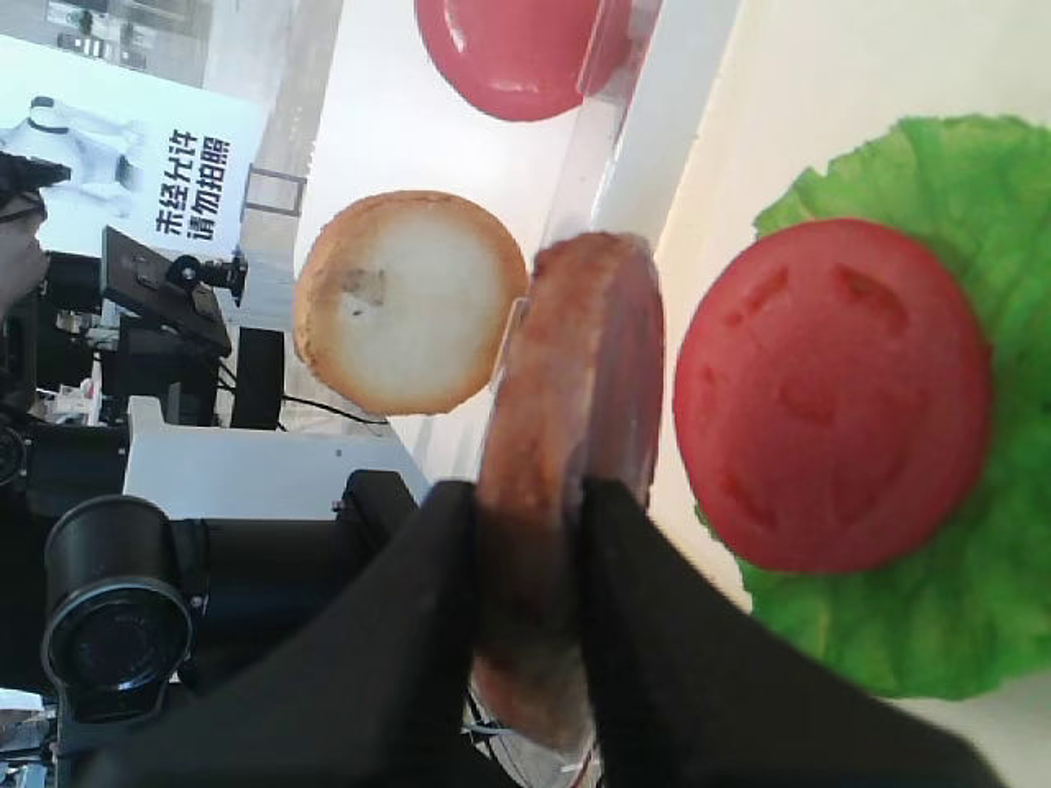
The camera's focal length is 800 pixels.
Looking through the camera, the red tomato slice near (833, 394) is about 17.7 cm away.
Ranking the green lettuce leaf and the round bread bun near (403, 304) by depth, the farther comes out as the round bread bun.
